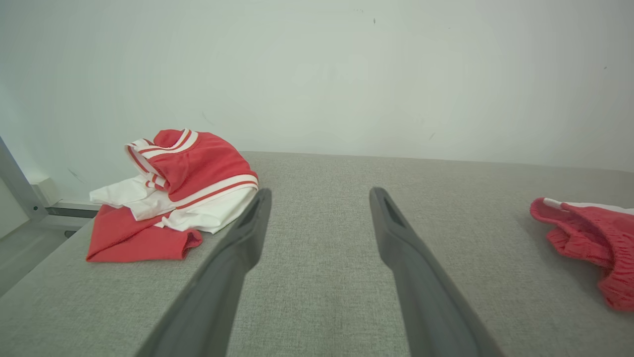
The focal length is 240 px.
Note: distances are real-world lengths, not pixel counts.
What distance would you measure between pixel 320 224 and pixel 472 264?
16.4 cm

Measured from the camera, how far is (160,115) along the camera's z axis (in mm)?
629

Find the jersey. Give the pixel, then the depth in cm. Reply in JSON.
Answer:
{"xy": [193, 169], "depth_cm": 27.8}

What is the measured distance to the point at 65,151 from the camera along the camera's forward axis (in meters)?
0.690

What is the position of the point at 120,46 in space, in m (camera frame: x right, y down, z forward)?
(-0.468, -0.343, 0.551)

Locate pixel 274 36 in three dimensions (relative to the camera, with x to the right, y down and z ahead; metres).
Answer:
(-0.094, -0.343, 0.532)

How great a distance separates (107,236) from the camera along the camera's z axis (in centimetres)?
25.9

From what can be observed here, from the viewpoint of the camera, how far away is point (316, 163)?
431 mm

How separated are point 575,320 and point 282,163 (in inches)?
16.00

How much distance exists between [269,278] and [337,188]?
6.64 inches

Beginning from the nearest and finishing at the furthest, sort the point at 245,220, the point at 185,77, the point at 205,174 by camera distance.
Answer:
the point at 245,220 → the point at 205,174 → the point at 185,77

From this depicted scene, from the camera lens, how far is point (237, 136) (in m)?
0.648

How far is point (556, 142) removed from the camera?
0.617 meters

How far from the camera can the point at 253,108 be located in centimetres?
61.1

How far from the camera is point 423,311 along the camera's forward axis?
65 mm

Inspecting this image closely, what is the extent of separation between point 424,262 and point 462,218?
0.267 meters

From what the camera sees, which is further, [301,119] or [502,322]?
[301,119]

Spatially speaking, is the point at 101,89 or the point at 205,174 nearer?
the point at 205,174
